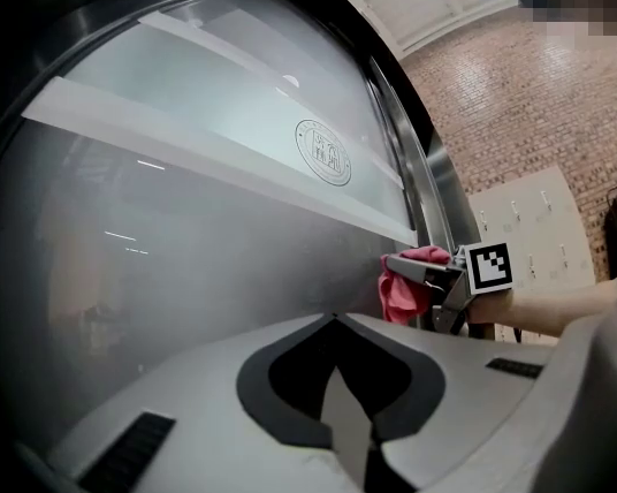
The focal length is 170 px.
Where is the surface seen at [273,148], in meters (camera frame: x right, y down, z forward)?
(-0.045, -0.121, 0.194)

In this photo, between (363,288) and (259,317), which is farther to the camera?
(363,288)

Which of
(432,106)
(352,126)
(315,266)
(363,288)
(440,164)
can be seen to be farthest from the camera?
(432,106)

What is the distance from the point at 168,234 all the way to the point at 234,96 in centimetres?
18.4

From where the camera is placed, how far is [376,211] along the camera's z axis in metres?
0.335

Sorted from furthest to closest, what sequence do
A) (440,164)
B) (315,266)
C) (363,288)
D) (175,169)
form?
(440,164) > (363,288) > (315,266) > (175,169)

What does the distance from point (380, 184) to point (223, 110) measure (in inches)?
14.01

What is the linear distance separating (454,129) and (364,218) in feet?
8.325

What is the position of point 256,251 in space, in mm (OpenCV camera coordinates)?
(-49, 5, 161)

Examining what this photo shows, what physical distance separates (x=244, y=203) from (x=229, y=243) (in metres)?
0.042

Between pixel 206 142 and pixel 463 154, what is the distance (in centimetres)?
248.9

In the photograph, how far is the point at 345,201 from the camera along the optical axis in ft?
0.886

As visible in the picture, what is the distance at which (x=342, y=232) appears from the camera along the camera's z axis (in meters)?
0.253

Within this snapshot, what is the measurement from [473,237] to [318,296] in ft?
4.652

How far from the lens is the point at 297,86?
25.2 centimetres

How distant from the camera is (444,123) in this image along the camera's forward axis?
61.65 inches

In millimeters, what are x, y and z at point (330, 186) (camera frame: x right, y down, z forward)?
(34, -93, 255)

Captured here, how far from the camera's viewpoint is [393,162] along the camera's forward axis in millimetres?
504

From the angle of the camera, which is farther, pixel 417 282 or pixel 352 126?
pixel 352 126

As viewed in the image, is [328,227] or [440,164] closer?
[328,227]

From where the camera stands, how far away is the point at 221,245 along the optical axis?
14.1 cm

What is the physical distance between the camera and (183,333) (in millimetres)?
109

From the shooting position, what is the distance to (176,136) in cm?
12.1
